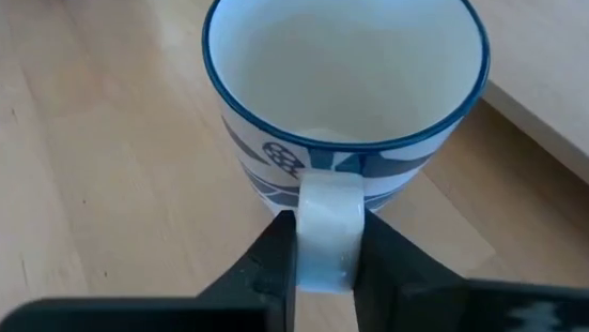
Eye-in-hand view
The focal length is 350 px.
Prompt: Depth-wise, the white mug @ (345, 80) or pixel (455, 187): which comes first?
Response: The white mug @ (345, 80)

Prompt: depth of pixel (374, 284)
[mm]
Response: 69 mm

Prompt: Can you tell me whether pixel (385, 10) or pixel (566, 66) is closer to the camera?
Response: Pixel (385, 10)

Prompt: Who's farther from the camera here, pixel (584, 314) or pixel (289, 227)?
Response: Pixel (289, 227)

